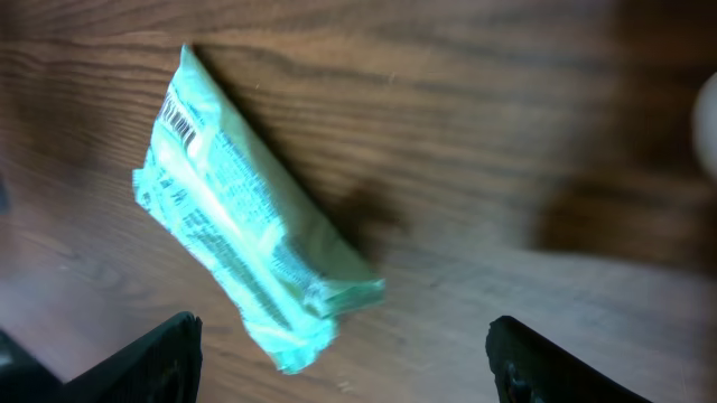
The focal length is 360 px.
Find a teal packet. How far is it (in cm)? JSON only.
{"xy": [217, 190], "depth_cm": 13.6}
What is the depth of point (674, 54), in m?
0.081
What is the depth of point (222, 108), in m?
0.140
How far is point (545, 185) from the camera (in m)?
0.104
